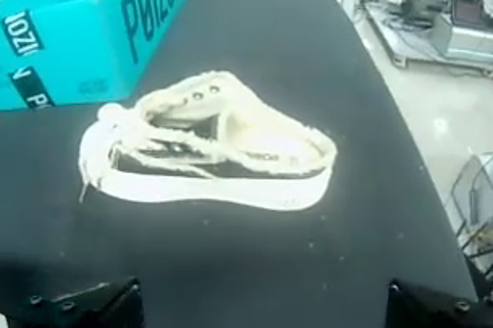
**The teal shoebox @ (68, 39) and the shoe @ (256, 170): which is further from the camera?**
That's the teal shoebox.

